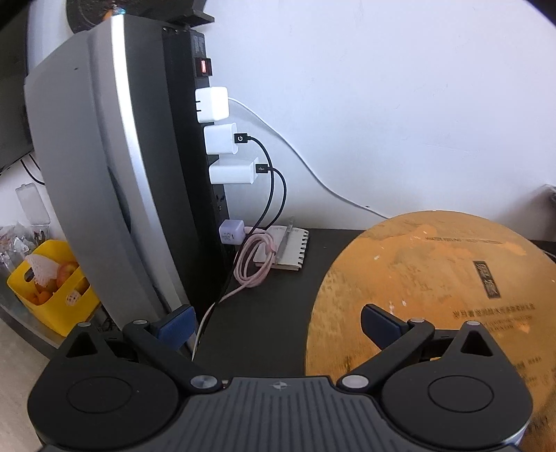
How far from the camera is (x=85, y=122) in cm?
22.4

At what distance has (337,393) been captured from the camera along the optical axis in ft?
0.18

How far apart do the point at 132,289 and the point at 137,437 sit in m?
0.40

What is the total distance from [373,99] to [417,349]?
40.7cm

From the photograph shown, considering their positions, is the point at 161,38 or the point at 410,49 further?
the point at 410,49

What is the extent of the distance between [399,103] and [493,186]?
0.876 ft

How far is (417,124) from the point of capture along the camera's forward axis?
0.37 meters

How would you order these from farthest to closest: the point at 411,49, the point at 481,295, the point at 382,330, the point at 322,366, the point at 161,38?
the point at 411,49, the point at 161,38, the point at 481,295, the point at 322,366, the point at 382,330

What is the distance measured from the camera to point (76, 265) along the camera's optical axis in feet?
1.59

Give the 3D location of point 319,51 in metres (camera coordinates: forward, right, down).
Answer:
(0.327, 0.060, -0.306)

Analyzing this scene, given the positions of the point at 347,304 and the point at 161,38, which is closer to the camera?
the point at 347,304

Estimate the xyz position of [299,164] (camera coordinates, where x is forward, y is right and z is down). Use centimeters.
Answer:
(44.7, 3.2, -14.0)

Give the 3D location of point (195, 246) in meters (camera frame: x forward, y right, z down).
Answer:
(0.415, -0.144, 0.005)

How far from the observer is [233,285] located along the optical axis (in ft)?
1.26

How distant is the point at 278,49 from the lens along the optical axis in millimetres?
332

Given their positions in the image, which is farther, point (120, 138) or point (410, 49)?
point (410, 49)

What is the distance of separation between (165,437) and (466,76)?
53.8 centimetres

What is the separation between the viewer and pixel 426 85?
322mm

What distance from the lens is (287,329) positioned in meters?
0.32

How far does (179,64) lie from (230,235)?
27.5cm

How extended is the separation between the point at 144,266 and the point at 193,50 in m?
0.32

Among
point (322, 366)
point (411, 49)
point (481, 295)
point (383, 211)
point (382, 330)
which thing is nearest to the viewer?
point (382, 330)

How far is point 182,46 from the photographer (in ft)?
0.83
